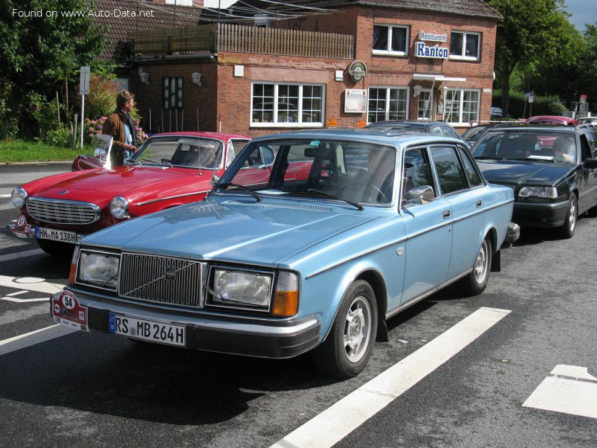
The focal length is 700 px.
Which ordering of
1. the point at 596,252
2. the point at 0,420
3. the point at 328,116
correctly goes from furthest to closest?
the point at 328,116 → the point at 596,252 → the point at 0,420

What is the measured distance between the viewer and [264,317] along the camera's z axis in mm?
4059

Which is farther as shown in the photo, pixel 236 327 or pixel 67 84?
pixel 67 84

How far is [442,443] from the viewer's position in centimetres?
386

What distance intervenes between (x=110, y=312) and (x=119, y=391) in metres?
0.55

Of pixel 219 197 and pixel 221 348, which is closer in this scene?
pixel 221 348

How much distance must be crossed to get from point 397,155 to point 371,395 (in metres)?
1.99

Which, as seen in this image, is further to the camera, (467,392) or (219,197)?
(219,197)

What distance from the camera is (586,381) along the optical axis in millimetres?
4828

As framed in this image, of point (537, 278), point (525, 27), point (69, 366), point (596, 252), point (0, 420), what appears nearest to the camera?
point (0, 420)

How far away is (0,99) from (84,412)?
23283 mm

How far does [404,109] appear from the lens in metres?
36.6

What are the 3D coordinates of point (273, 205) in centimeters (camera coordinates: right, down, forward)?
(-19, -14, 540)

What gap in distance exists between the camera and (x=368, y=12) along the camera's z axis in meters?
33.8

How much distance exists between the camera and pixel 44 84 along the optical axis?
26484 millimetres

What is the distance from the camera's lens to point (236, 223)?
15.9ft

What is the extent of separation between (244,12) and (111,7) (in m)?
7.71

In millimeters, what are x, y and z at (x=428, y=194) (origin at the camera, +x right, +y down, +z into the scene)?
(1031, -236, 5562)

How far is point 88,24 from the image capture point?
26.3m

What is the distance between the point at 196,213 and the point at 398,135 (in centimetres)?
192

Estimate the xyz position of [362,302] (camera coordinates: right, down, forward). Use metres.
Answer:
(0.43, 0.53, 4.73)

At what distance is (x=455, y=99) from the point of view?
38656 millimetres

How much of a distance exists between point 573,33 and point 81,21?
180ft
